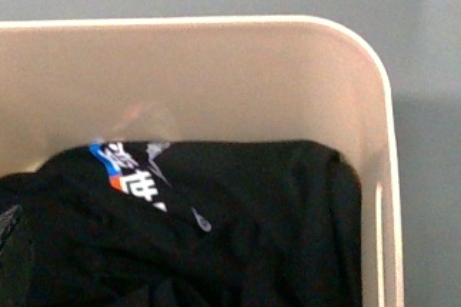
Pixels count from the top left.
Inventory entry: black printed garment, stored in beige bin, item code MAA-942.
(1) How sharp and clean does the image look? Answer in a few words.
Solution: Grainy and slightly soft
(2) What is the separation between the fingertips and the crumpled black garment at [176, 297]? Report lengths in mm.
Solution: approx. 342 millimetres
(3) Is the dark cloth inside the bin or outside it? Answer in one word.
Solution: Inside
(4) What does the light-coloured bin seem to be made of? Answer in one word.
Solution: Plastic
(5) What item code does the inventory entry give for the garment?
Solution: The item code is MAA-942.
